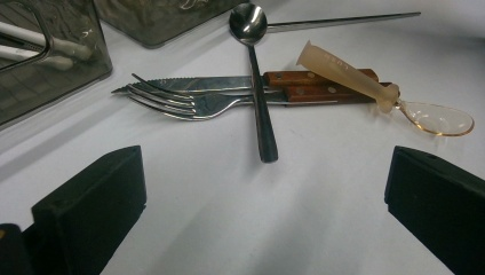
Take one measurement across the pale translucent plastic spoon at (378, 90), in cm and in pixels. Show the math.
True size ≈ 12.8 cm
Opposite edges: (300, 55), (468, 132)
Size in pixels = √((468 - 300)² + (132 - 55)²) = 185 px
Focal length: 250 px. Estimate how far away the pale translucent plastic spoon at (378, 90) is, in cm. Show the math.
Distance from the camera = focal length × true size / size in pixels = 250 × 12.8 / 185 = 17.3 cm
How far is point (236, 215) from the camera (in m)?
0.129
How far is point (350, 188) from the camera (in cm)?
14.8
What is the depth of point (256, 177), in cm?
14.5
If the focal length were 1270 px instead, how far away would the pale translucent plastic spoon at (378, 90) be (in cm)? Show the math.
Distance from the camera = focal length × true size / size in pixels = 1270 × 12.8 / 185 = 87.9 cm
